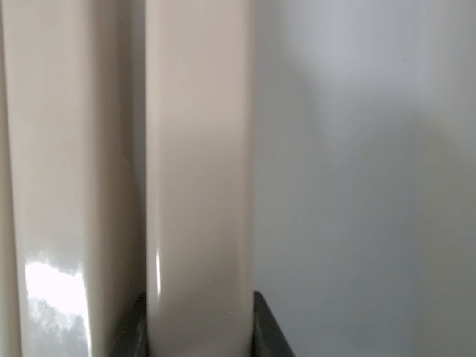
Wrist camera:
My fingers vs the shallow white tray at (432, 16): how far apart, left to right?
A) right: 0.069 metres
B) left: 0.069 metres
Answer:
A) right: 0.069 metres
remaining fingertip advance to the shallow white tray at (432, 16)?
A) 0.020 metres
B) 0.065 metres
C) 0.036 metres
Answer:
C) 0.036 metres
Does the robot need to move its hand up or down, as its camera sees things, to point at the shallow white tray at (432, 16)?
A) down
B) up
Answer:
B) up
